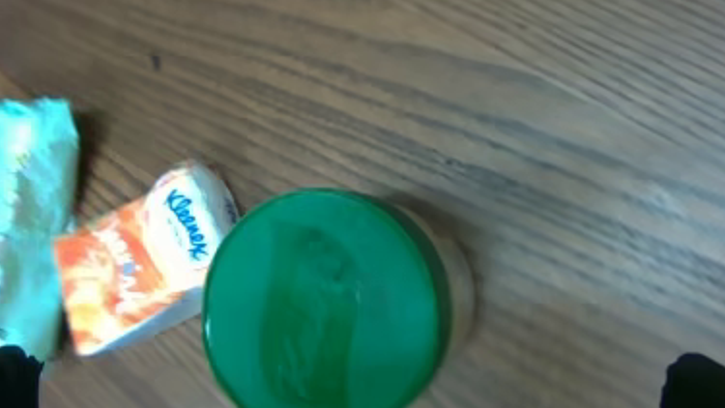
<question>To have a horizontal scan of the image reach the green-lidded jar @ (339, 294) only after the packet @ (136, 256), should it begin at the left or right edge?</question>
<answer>Left.</answer>
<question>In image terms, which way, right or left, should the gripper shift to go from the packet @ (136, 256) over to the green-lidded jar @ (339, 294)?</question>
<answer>Right.</answer>
